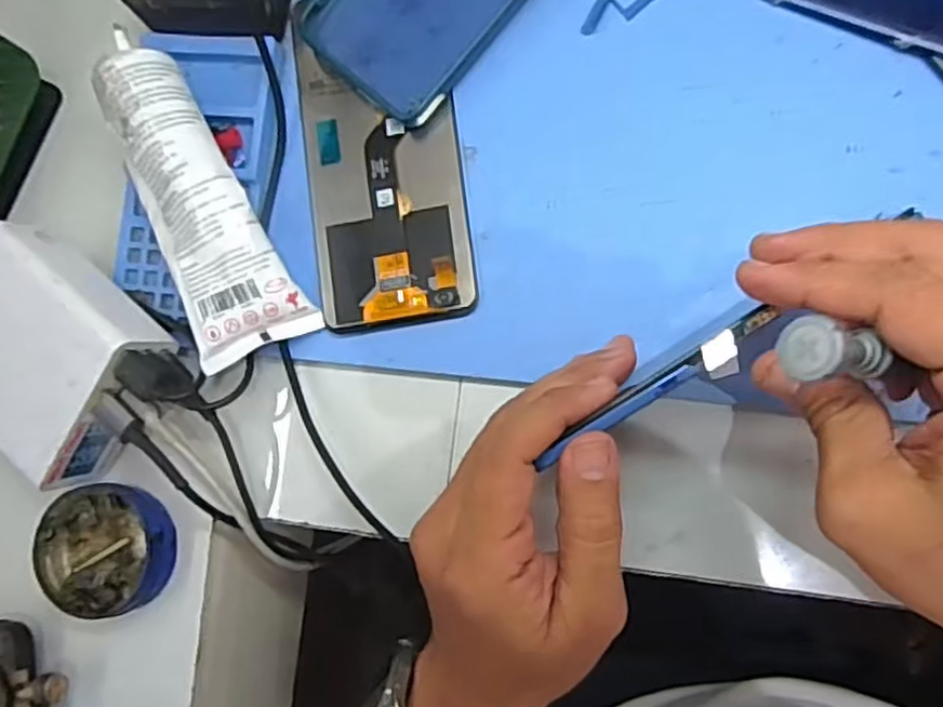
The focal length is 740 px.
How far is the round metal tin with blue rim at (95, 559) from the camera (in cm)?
35.6
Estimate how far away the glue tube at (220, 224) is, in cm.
33.2
